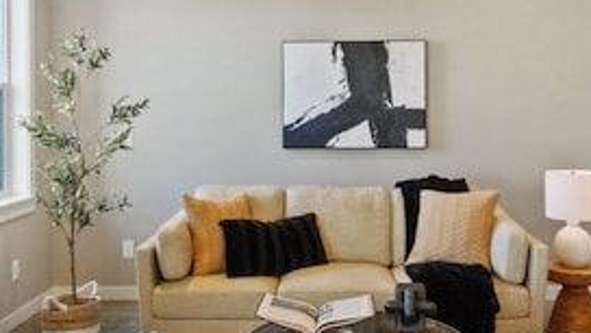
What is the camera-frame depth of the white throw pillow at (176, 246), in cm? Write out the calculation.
Opposite edges: (178, 211), (178, 281)
True span parallel to the image plane ≈ 37.5 cm
Apparent span = 281 - 211 = 70 px
Focal length ≈ 680 px
Depth = focal length · true span / apparent span = 680 · 37.5 / 70 = 364.3 cm
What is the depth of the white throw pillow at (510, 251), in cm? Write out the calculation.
Opposite edges: (510, 217), (504, 281)
True span parallel to the image plane ≈ 34.5 cm
Apparent span = √((510 - 504)² + (281 - 217)²) = 64 px
Depth = focal length · true span / apparent span = 680 · 34.5 / 64 = 366.6 cm
